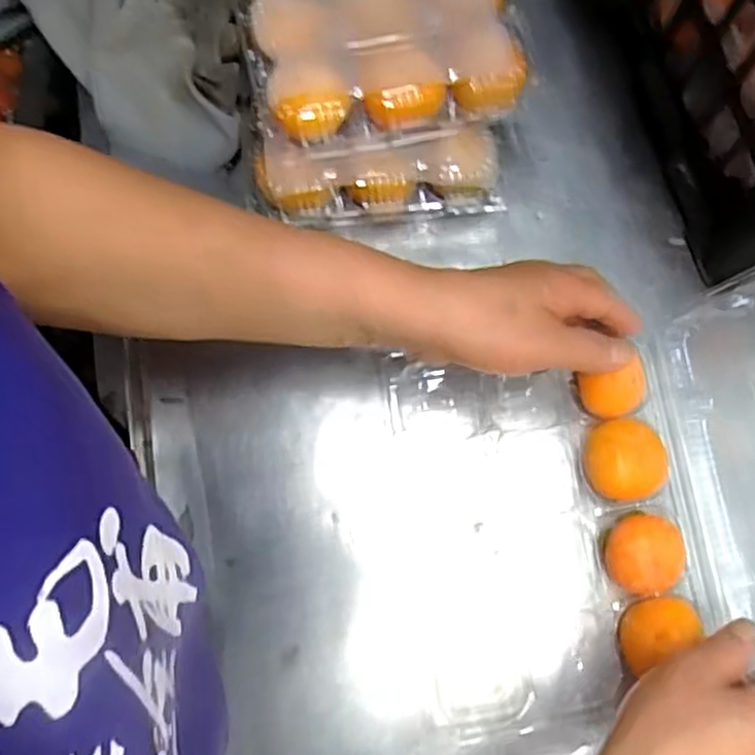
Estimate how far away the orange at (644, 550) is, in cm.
42.9
